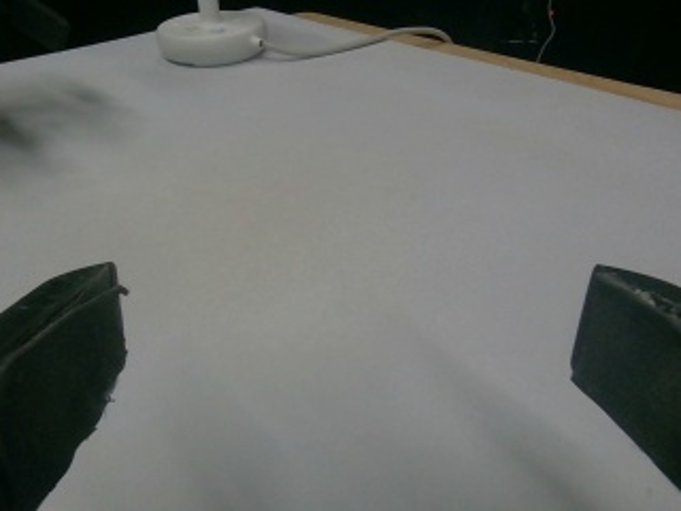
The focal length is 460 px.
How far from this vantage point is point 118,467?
14.9 centimetres

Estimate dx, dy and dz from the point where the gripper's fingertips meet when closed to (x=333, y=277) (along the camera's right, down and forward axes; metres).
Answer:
(-0.003, 0.004, 0.112)

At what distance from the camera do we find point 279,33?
55.1 cm

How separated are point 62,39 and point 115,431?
312mm

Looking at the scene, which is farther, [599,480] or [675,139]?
[675,139]

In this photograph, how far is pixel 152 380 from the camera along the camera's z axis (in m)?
0.18

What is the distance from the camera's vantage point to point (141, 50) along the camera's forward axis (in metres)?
0.50

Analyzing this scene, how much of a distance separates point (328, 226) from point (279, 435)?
4.91 inches

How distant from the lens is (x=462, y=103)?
1.282 feet

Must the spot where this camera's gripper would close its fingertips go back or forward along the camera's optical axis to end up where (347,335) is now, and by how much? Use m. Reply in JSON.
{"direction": "forward", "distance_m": 0.085}

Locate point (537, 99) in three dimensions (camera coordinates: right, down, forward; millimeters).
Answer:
(161, -129, 395)

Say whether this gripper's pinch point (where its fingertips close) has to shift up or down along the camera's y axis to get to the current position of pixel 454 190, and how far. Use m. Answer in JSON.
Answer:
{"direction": "up", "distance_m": 0.046}

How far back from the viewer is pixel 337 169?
30.4cm

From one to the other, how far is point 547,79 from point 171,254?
369 millimetres

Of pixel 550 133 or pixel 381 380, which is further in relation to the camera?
pixel 550 133

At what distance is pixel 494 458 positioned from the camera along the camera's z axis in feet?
0.52

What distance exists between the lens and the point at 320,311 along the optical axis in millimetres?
207

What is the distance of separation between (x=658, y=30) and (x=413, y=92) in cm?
138.7

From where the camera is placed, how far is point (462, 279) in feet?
0.74

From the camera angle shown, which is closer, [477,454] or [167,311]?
[477,454]

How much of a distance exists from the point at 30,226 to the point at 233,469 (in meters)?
0.19

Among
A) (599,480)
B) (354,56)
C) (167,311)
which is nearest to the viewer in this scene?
(599,480)

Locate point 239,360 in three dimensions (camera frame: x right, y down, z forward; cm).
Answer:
(-4.1, 4.3, 18.5)

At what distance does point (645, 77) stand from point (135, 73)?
61.97 inches

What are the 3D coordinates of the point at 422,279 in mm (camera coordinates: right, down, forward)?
(39, 12, 225)

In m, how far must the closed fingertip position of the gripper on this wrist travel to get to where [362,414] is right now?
0.08

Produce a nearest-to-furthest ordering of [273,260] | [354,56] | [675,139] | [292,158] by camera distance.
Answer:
[273,260]
[292,158]
[675,139]
[354,56]
